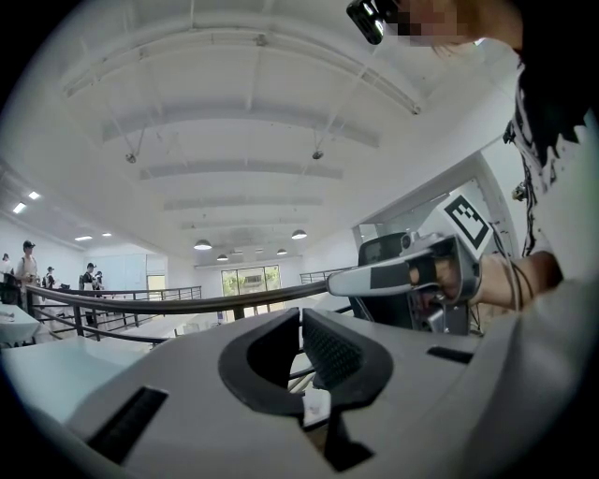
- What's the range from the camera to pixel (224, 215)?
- About 4.49 m.
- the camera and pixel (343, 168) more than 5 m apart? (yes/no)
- No.
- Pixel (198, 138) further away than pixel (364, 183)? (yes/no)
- No.
